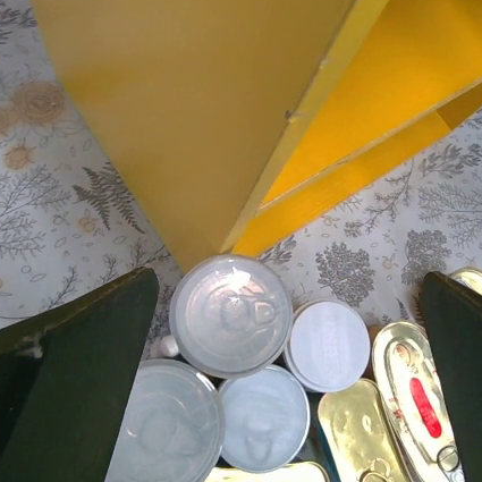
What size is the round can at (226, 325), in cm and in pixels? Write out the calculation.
True span ≈ 6.5 cm
Opposite edges: (210, 375), (249, 259)
Span in pixels = √((249 − 210)² + (375 − 259)²) = 122 px
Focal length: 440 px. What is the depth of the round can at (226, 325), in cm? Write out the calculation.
Distance = focal length × true span / span in pixels = 440 × 6.5 / 122 = 23.4 cm
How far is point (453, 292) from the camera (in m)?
0.12
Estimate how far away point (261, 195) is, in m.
0.18
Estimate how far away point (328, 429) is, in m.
0.32
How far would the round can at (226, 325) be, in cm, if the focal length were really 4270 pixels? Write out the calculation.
Distance = focal length × true span / span in pixels = 4270 × 6.5 / 122 = 227.5 cm
